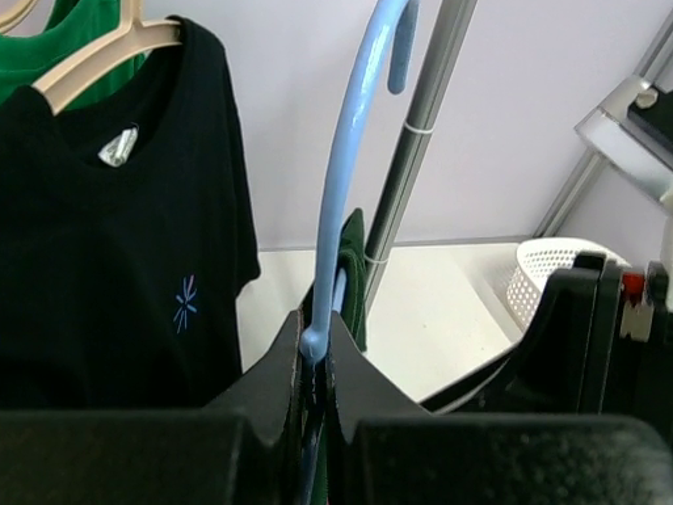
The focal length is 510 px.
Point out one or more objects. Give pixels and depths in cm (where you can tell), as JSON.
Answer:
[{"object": "rail post", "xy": [421, 101], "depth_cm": 34.6}, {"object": "light blue hanger", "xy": [356, 142]}]

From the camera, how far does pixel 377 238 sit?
42.4 cm

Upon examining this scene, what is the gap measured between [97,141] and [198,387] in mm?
278

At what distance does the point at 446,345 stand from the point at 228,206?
0.395m

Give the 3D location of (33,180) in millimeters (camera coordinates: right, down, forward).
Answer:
(-127, -30, 210)

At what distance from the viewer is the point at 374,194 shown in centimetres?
81.2

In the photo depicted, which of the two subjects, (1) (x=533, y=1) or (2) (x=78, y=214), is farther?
(1) (x=533, y=1)

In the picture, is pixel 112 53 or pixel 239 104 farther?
pixel 239 104

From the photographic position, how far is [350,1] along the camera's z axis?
0.595 metres

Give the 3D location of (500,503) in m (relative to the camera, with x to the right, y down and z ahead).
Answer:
(0.010, 0.015, 0.031)

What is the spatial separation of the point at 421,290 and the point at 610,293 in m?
0.662

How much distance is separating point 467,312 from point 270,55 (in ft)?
1.543

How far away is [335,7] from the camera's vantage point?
0.594 m

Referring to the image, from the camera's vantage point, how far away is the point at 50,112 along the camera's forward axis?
210 mm

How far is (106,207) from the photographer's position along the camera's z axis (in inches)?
10.92

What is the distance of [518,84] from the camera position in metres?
0.757

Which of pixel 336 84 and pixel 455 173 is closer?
pixel 336 84

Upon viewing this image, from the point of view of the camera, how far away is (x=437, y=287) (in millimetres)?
825
